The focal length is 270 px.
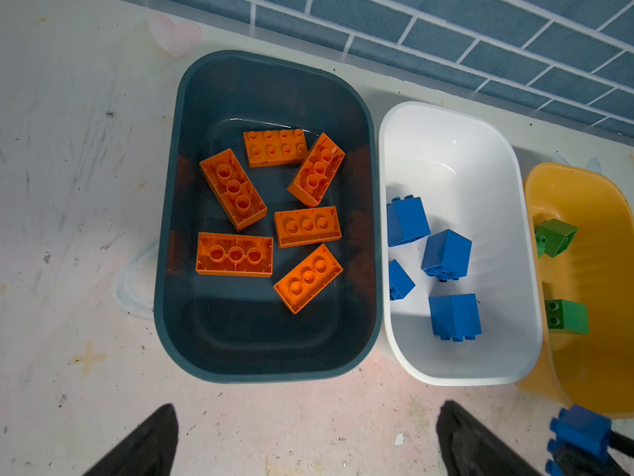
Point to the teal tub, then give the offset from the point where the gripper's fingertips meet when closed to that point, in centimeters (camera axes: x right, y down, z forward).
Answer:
(258, 329), offset (-5.0, 2.2, 14.8)

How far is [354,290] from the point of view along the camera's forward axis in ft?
0.812

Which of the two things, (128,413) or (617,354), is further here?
(617,354)

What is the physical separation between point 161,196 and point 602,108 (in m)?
0.710

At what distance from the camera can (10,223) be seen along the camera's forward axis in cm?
20.7

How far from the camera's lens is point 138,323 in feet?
0.705

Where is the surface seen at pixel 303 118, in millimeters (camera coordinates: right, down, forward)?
(-15, -117, 291)

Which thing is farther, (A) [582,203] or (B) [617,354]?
(A) [582,203]

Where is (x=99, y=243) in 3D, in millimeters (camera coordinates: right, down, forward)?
(-187, 5, 222)

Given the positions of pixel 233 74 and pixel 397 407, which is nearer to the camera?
pixel 233 74

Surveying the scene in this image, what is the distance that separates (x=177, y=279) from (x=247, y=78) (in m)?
0.176

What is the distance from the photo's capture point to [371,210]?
0.234 meters

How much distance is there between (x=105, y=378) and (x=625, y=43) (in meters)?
0.695

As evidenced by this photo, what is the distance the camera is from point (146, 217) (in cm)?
23.7

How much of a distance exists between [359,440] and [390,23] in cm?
43.7

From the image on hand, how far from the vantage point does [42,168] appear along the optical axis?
22.4cm

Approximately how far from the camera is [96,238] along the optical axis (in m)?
0.222

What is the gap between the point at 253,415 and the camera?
222mm
